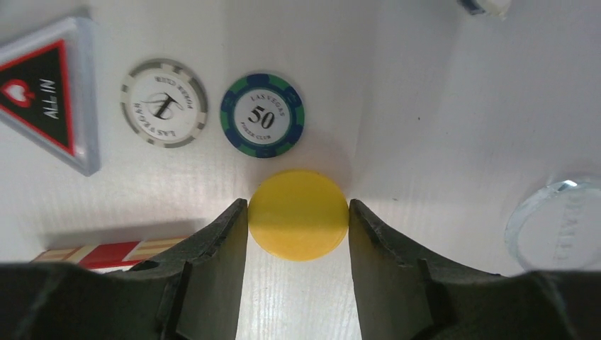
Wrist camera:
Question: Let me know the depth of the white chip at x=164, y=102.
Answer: 141 mm.

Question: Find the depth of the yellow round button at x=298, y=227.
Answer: 148 mm.

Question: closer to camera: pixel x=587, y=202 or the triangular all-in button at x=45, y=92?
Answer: The triangular all-in button at x=45, y=92.

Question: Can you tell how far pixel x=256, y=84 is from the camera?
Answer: 138 mm.

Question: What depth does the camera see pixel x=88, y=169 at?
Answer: 149 mm.

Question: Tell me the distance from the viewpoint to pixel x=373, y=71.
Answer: 137 mm.

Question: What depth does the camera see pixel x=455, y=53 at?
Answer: 134 mm.

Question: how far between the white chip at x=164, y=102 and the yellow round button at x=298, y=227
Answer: 86 mm.

